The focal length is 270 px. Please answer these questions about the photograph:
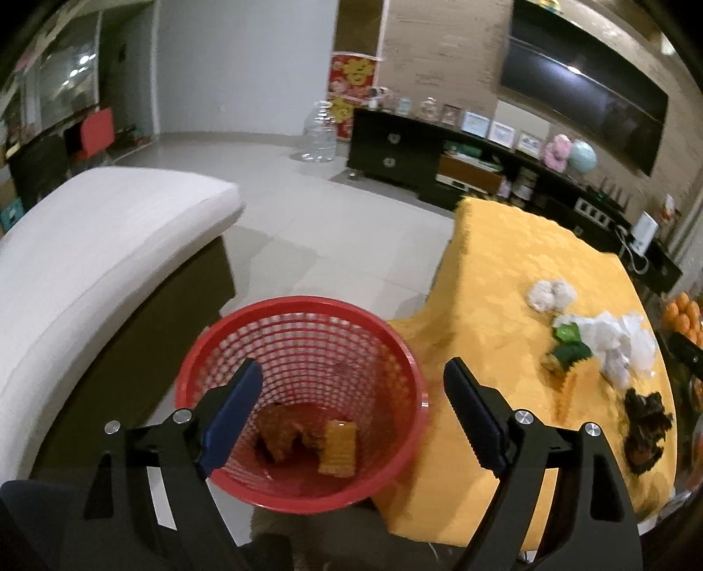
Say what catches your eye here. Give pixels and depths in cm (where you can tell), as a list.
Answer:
- yellow-clothed table [497,272]: 36.7 cm
- white wad [549,294]: 30.3 cm
- white-cushioned sofa [88,255]
- clear water bottle [319,134]
- black TV cabinet [440,158]: 126.0 cm
- dark scrap [646,426]

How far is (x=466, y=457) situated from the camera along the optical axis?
183 millimetres

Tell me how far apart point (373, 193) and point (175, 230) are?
1.209 m

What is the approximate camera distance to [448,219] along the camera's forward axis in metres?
1.300

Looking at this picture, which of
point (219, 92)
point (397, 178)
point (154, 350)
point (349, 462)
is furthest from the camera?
point (219, 92)

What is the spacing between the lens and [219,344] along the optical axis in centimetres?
24.0

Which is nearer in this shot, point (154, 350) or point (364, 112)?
point (154, 350)

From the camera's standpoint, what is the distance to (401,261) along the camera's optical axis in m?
1.005

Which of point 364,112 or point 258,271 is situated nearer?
point 258,271

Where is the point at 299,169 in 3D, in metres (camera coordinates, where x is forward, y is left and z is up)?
(1.567, 0.329, 0.777)

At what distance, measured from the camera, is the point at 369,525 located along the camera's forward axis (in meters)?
0.403

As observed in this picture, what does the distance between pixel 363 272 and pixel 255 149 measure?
5.352 feet

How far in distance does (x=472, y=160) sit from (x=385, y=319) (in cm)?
103.7

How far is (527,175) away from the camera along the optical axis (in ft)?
3.899

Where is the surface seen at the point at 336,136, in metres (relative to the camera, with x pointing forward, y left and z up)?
(1.652, 0.106, 1.080)

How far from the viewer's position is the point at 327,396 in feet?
1.182

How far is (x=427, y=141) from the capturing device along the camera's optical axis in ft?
3.938

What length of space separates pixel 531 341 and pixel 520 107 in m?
1.681
